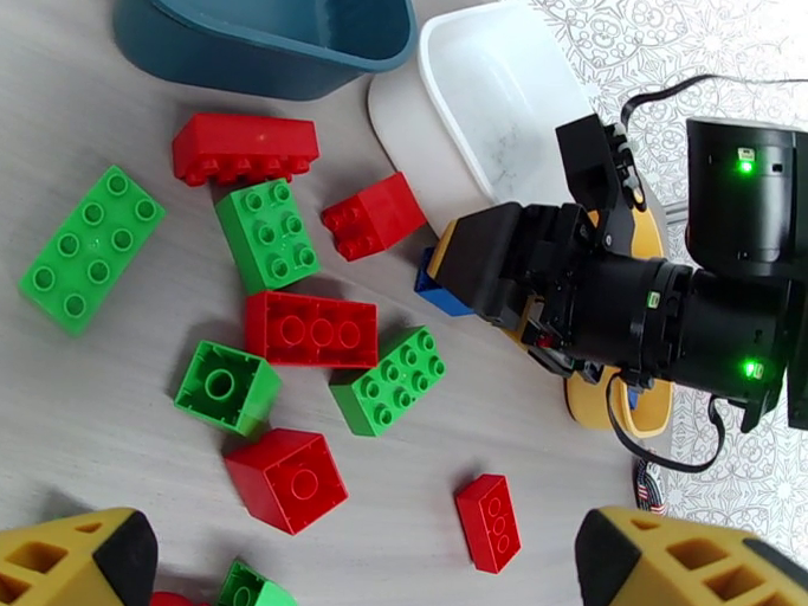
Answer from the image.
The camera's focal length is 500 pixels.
Would the legos have a bigger row number than the squat red cube seen at 285,479 in an image array where row 0 is the top?
No
Which is nearer to bumping into the top border of the picture: the squat red cube seen at 285,479 or the legos?
The legos
